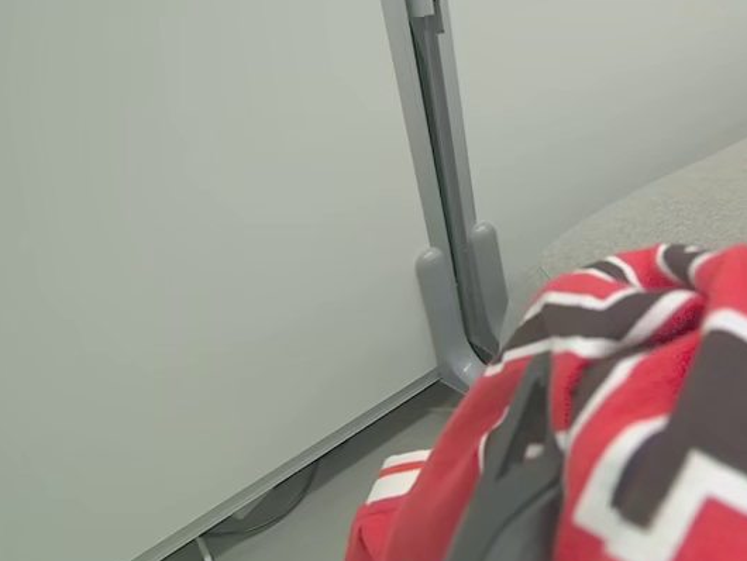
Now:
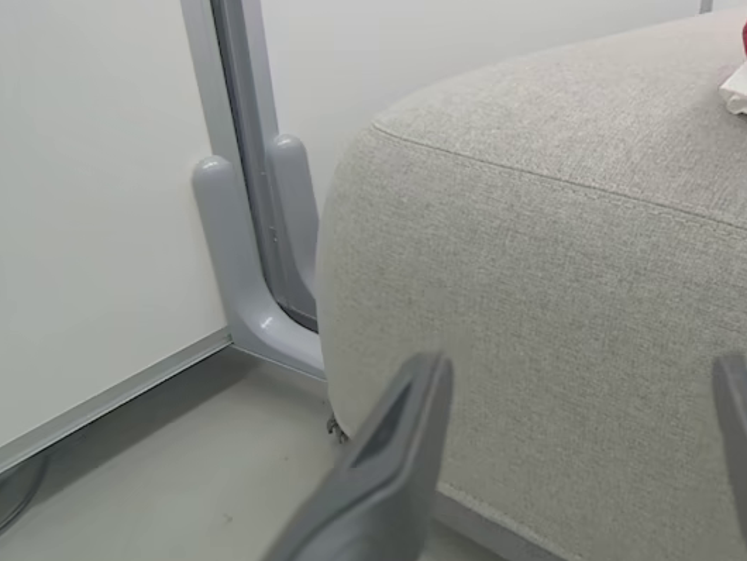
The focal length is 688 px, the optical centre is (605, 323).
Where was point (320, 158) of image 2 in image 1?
[509, 245]
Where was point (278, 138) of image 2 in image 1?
[476, 226]
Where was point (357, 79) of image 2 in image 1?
[537, 171]
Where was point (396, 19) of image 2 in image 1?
[570, 117]
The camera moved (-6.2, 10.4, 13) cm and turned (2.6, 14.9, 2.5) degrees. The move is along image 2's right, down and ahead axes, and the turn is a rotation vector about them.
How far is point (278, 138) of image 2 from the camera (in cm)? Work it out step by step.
Match in image 1: (476, 226)
Lens distortion: small
Without the rotation = (476, 226) rotated by (-2.6, -14.9, -2.5) degrees = (274, 261)
Parallax in y = 261 - 138 = 123 px
Pixels from centre = 261 - 323 = -62 px
Depth = (focal length * move down - pixels from centre * move ahead) / parallax = (688 * 10.4 - (-62) * 13) / 123 = (7155.2 - (-806)) / 123 = 7961.2 / 123 = 64.7 cm
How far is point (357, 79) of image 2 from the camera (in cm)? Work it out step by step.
Match in image 1: (537, 171)
Lens distortion: small
Without the rotation = (537, 171) rotated by (-2.6, -14.9, -2.5) degrees = (342, 202)
Parallax in y = 202 - 79 = 123 px
Pixels from centre = 202 - 323 = -121 px
Depth = (focal length * move down - pixels from centre * move ahead) / parallax = (688 * 10.4 - (-121) * 13) / 123 = (7155.2 - (-1573)) / 123 = 8728.2 / 123 = 71.0 cm
